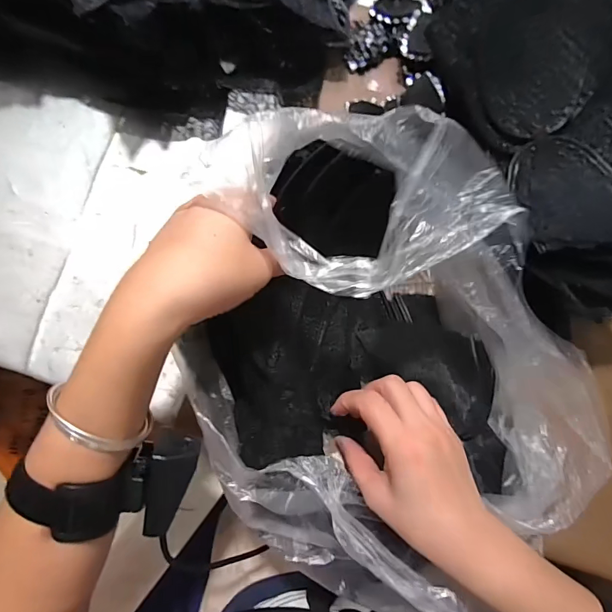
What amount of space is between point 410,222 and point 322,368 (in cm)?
15.0

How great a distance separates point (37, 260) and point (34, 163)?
100 millimetres

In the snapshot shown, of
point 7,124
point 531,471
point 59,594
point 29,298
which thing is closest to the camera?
point 59,594

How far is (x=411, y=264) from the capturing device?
24.6 centimetres

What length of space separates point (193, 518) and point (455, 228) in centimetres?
34.6

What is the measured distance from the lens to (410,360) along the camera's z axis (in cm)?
36.3

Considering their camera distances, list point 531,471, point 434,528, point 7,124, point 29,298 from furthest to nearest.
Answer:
point 7,124
point 29,298
point 531,471
point 434,528

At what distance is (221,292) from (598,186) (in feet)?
0.96

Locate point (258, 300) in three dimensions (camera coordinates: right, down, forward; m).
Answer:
(-0.035, -0.003, 0.294)

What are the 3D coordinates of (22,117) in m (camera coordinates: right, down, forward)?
(-0.280, -0.184, 0.403)

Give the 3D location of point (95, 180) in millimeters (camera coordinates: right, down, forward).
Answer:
(-203, -120, 393)

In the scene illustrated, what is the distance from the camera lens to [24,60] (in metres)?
0.41

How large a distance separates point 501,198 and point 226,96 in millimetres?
296

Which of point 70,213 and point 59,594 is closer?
point 59,594

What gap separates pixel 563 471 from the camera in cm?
30.6

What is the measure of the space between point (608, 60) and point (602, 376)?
0.26 m

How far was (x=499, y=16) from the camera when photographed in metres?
0.32

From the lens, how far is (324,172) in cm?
28.6

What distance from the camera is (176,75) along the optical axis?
1.345ft

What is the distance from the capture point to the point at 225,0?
1.234 feet

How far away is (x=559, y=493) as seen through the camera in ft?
1.00

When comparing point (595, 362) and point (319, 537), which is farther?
point (595, 362)
